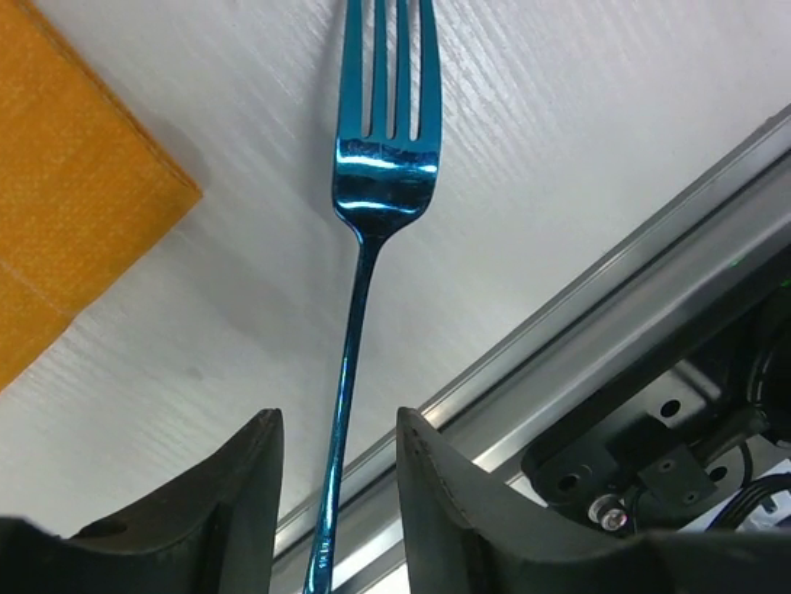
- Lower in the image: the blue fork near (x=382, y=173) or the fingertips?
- the fingertips
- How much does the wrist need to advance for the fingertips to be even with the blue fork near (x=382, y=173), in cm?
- 3.1 cm
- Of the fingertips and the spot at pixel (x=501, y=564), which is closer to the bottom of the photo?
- the spot at pixel (x=501, y=564)
